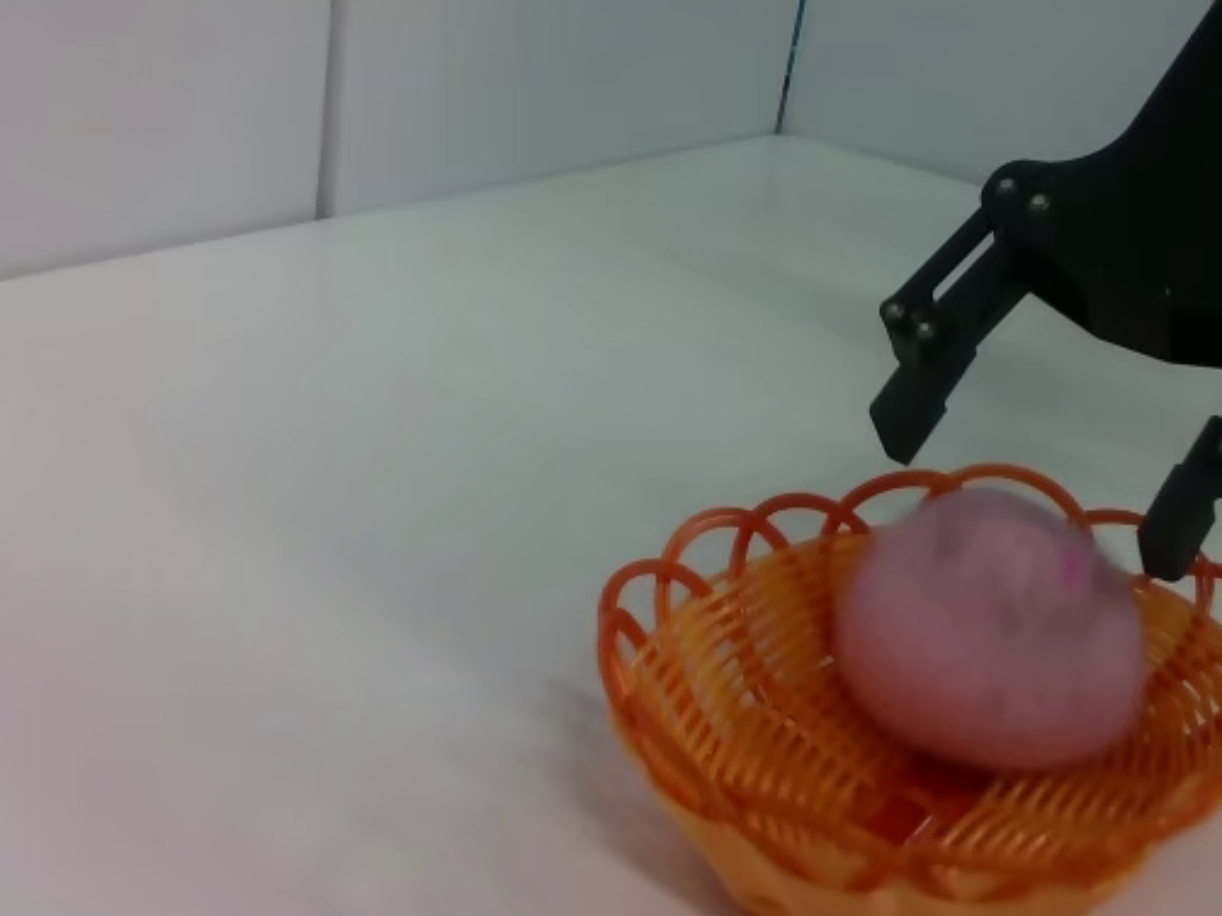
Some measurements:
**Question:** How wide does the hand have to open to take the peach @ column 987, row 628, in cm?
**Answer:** About 6.0 centimeters

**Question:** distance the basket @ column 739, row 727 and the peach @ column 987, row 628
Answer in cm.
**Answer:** About 5.1 centimeters

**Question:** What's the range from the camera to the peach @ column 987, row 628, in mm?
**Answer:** About 278 millimeters

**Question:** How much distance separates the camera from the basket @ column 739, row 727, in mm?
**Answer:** About 286 millimeters

